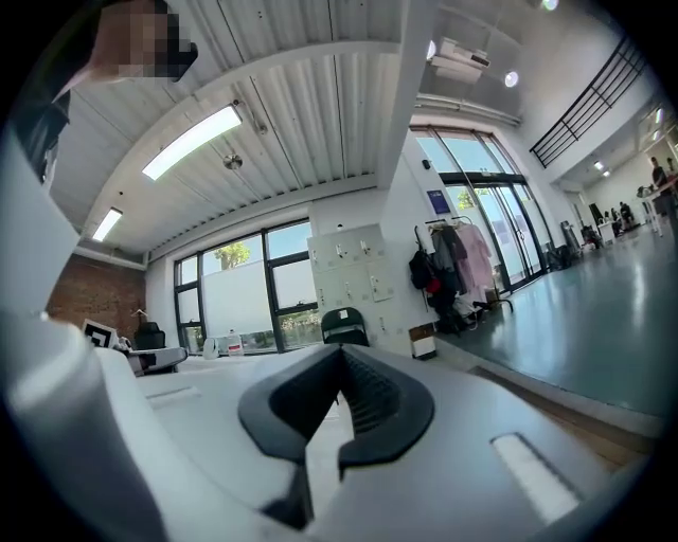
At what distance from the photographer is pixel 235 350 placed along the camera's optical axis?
2.11m

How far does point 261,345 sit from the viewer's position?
7.644 ft

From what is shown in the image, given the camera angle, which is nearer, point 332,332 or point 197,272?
point 332,332

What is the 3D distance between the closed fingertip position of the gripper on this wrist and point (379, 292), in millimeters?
1642

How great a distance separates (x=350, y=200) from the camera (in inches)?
96.00

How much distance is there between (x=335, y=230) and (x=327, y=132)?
1300 millimetres

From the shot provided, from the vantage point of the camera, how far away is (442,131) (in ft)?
10.28

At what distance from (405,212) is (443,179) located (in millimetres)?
1472

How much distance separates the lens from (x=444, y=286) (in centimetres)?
179.7

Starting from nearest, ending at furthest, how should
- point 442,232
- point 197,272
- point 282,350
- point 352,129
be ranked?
point 352,129, point 442,232, point 282,350, point 197,272

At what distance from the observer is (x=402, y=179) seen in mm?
2470

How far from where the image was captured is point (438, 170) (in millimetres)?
2836

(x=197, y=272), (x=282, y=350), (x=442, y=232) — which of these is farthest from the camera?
(x=197, y=272)

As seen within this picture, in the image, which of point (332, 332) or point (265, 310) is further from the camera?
point (265, 310)

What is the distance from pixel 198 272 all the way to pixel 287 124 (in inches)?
123.10

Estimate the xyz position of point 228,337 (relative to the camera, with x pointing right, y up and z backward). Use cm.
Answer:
(-189.8, -118.5, -217.8)

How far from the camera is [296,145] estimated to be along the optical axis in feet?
5.27

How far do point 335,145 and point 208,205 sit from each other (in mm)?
2176

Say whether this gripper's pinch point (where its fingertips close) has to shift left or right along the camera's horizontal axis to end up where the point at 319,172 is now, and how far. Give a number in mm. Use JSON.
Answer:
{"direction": "left", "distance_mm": 343}

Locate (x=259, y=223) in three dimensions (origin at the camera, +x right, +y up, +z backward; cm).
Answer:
(-143.6, 71.4, -249.8)

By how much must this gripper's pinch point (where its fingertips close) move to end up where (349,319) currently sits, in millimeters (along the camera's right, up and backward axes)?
(68, -501, -1492)

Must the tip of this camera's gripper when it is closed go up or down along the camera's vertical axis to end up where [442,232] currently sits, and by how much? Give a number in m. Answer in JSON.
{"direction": "up", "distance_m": 0.488}

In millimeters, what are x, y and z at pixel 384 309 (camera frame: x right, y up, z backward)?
(436, -471, -1642)

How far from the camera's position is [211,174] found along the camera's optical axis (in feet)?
5.05

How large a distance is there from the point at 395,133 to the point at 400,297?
2027 millimetres

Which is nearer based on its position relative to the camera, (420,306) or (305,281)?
(420,306)

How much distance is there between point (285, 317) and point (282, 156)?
232.4 centimetres
